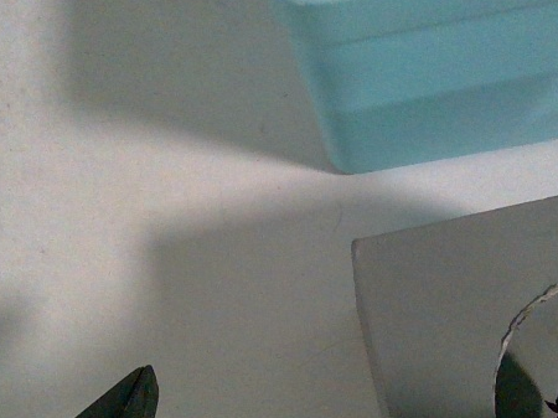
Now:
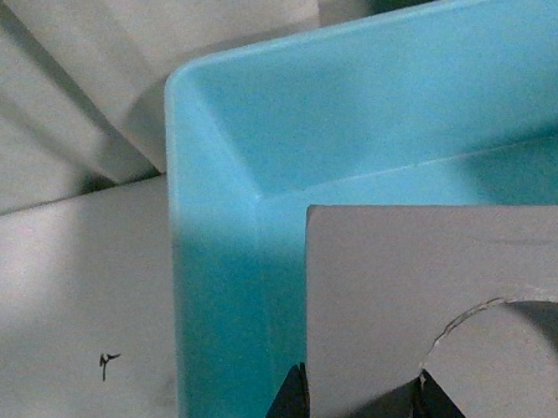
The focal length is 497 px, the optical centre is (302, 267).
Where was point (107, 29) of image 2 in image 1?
out of view
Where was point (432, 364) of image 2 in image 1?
moved
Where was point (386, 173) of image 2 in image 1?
out of view
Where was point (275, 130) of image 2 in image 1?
out of view
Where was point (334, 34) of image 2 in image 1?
out of view
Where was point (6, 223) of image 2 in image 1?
out of view
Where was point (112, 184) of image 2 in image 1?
out of view
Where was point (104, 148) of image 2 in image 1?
out of view
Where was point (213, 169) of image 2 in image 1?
out of view
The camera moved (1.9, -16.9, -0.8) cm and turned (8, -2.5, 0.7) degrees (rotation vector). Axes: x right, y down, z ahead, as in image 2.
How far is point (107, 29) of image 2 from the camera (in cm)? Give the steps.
Same point in image 1: out of view, so can't triangulate
Depth: about 18.6 cm
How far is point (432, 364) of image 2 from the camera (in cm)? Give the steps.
Same point in image 1: it moved, so can't triangulate
Depth: about 10.3 cm
